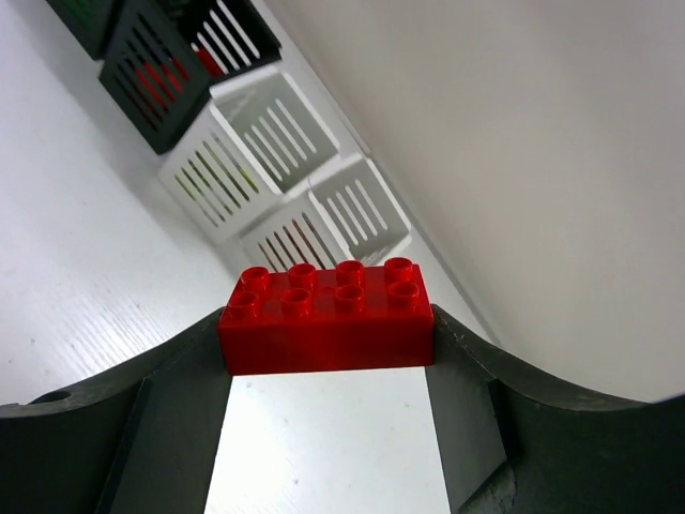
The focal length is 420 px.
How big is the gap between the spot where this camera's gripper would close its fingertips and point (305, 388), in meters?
0.237

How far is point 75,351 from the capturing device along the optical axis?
0.870ft

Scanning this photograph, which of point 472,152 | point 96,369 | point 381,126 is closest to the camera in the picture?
point 96,369

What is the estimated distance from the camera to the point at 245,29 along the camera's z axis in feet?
1.061

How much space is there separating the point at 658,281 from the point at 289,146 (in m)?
0.421

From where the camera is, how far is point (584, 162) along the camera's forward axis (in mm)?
433

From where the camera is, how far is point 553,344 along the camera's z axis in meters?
0.575

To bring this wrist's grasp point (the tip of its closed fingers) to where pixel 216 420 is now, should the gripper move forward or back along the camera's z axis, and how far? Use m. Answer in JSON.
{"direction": "back", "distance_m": 0.027}

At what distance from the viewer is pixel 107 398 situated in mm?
72

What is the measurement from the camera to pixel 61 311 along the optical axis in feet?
0.876

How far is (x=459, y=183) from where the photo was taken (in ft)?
1.714

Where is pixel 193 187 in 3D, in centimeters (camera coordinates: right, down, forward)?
(-11.6, -5.5, 32.2)

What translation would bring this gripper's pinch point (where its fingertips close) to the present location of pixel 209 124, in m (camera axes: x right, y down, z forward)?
(-0.083, -0.107, 0.125)

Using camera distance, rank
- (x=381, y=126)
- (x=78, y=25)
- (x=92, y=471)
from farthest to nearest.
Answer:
(x=381, y=126), (x=78, y=25), (x=92, y=471)

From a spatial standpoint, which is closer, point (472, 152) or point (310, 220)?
point (310, 220)

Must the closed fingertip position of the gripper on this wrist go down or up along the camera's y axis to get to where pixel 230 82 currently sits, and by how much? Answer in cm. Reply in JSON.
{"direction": "up", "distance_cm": 13.6}

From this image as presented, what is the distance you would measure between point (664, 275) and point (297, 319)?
1.592 feet

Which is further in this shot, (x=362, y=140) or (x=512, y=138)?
(x=362, y=140)

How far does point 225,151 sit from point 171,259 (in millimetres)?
99

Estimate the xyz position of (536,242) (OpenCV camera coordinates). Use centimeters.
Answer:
(23.2, -2.1, 50.9)

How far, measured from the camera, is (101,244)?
0.295 meters

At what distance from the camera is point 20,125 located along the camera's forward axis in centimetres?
28.6

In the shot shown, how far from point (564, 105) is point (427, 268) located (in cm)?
23.2

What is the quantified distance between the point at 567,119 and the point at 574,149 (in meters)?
0.032

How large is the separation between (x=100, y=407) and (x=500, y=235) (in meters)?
0.522

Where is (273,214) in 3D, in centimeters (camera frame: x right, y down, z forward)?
(-5.4, -3.5, 32.3)

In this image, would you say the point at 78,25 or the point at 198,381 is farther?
the point at 78,25
